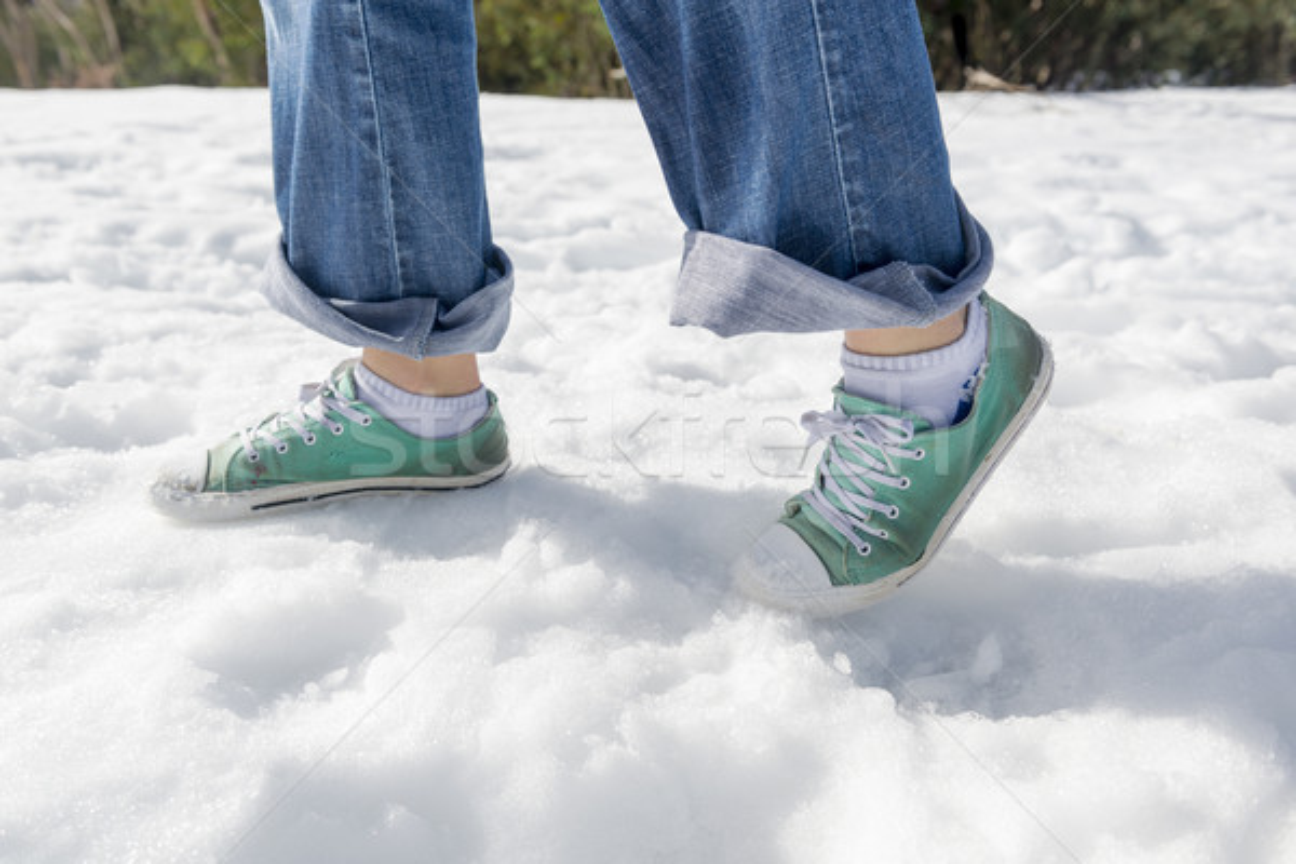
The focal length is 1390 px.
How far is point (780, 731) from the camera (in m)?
0.814
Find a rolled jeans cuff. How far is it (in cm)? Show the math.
Position in the image: (817, 297)
Edges: (675, 297), (986, 279)
Apparent span = √((986 − 675)² + (297 − 279)²) = 312 px
Actual span ≈ 19.4 cm
Depth = focal length × actual span / apparent span = 1390 × 19.4 / 312 = 86.4 cm
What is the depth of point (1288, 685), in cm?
82.6
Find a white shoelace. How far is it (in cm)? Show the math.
Position in the image: (858, 469)
Edges: (856, 549), (862, 415)
Apparent span = √((862 − 856)² + (549 − 415)²) = 134 px
Actual span ≈ 9.2 cm
Depth = focal length × actual span / apparent span = 1390 × 9.2 / 134 = 95.4 cm
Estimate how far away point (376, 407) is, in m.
1.055
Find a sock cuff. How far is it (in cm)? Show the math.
Position in the image: (925, 357)
Edges: (843, 366), (983, 331)
Apparent span = √((983 − 843)² + (366 − 331)²) = 144 px
Actual span ≈ 9.7 cm
Depth = focal length × actual span / apparent span = 1390 × 9.7 / 144 = 93.6 cm
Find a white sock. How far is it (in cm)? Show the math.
Position in the image: (921, 374)
Edges: (847, 392), (983, 355)
Apparent span = √((983 − 847)² + (392 − 355)²) = 141 px
Actual span ≈ 9.5 cm
Depth = focal length × actual span / apparent span = 1390 × 9.5 / 141 = 93.7 cm
